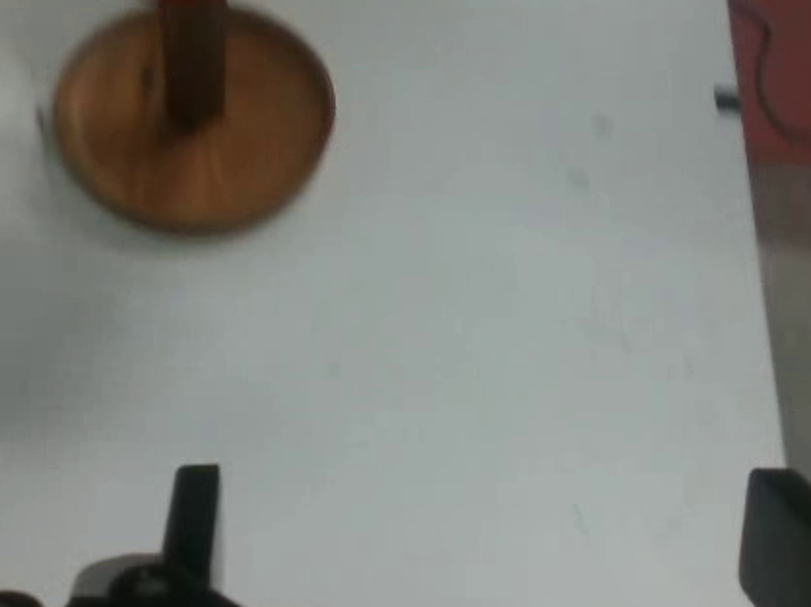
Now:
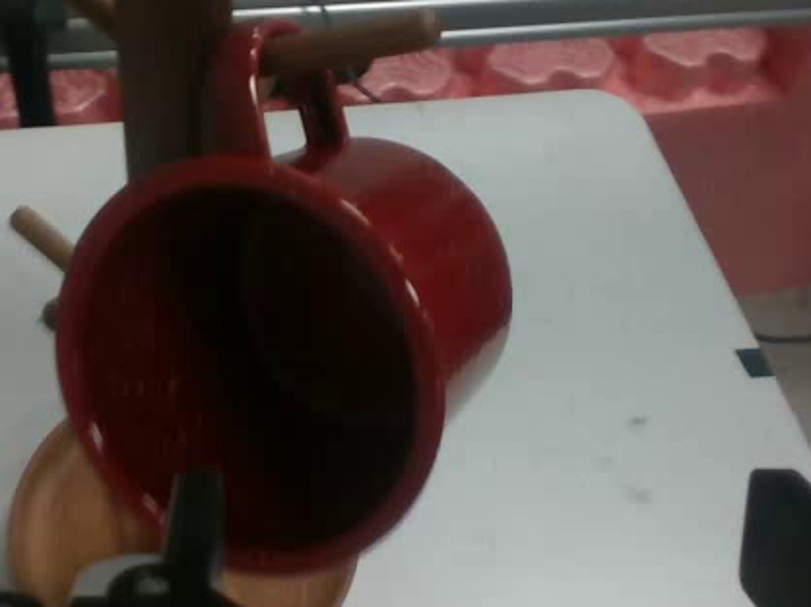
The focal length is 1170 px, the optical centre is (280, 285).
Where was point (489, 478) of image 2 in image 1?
[455, 140]
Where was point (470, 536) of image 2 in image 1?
[422, 176]
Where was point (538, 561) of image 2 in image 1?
[471, 205]
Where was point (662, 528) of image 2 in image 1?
[586, 204]
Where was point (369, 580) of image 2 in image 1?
[328, 188]
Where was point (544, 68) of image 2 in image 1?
out of view
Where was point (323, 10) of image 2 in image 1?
out of view
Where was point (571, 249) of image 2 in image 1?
out of view
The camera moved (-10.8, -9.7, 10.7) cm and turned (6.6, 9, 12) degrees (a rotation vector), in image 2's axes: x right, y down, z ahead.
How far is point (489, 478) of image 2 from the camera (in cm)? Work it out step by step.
In image 1: (455, 140)
Lens distortion: small
Corrected for the turn = (455, 140) rotated by (-6.6, -9, -12) degrees = (251, 262)
Shift in x = 251 − 489 = -238 px
Pixels from centre = 251 − 280 = -29 px
Depth = (focal length × move right − pixels from centre × move ahead) ÷ shift = (1170 × (-10.8) − (-29) × 10.7) ÷ (-238) = (-12636 − (-310.3)) ÷ (-238) = -12325.7 ÷ (-238) = 51.8 cm
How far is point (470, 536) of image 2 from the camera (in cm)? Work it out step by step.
In image 1: (422, 176)
Lens distortion: small
Corrected for the turn = (422, 176) rotated by (-6.6, -9, -12) degrees = (227, 303)
Shift in x = 227 − 470 = -243 px
Pixels from centre = 227 − 280 = -53 px
Depth = (focal length × move right − pixels from centre × move ahead) ÷ shift = (1170 × (-10.8) − (-53) × 10.7) ÷ (-243) = (-12636 − (-567.1)) ÷ (-243) = -12068.9 ÷ (-243) = 49.7 cm
